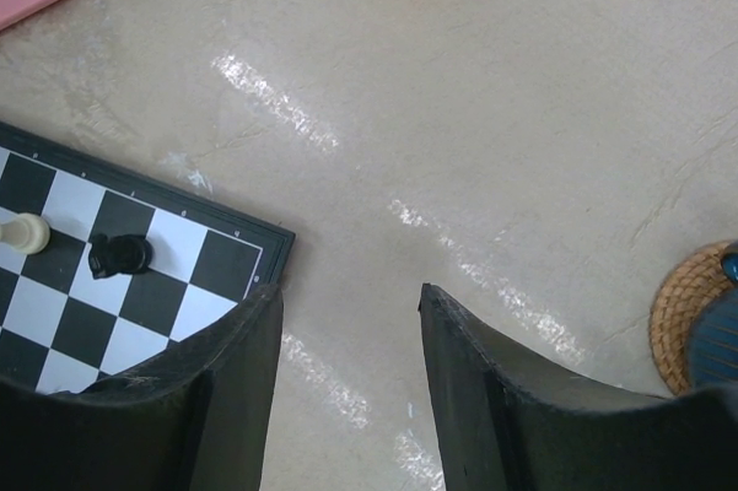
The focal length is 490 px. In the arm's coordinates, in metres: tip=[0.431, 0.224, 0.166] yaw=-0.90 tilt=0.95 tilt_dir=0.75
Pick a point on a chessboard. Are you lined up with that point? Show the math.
Chessboard: at (34, 322)
Spot straight below the gripper: (379, 281)
Offset right in the image ≈ -0.216 m
Offset up in the image ≈ -0.026 m
Image right, in the arm's axes = (cos(yaw), sin(yaw)) = (cos(-0.90), sin(-0.90)) = (0.622, -0.783)
Image up, in the arm's axes = (-sin(yaw), cos(yaw)) = (0.783, 0.622)
Move = offset right · image right + offset up · image up = -0.216 · (0.622, -0.783) + (-0.026) · (0.783, 0.622) = (-0.155, 0.153) m
Target = tip + move = (0.431, 0.224) + (-0.155, 0.153) = (0.276, 0.377) m
Length of the move = √((-0.155)² + 0.153²) = 0.218 m
Lined up (within 0.02 m)? 0.218 ≥ 0.02, so no
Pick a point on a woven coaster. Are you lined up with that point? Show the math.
Woven coaster: at (698, 281)
Spot straight below the gripper: (379, 281)
Offset right in the image ≈ 0.181 m
Offset up in the image ≈ 0.000 m
Image right, in the arm's axes = (cos(yaw), sin(yaw)) = (cos(-0.90), sin(-0.90)) = (0.622, -0.783)
Image up, in the arm's axes = (-sin(yaw), cos(yaw)) = (0.783, 0.622)
Move = offset right · image right + offset up · image up = 0.181 · (0.622, -0.783) + 0.000 · (0.783, 0.622) = (0.113, -0.142) m
Target = tip + move = (0.431, 0.224) + (0.113, -0.142) = (0.544, 0.082) m
Length of the move = √(0.113² + (-0.142)²) = 0.181 m
Lined up (within 0.02 m)? 0.181 ≥ 0.02, so no
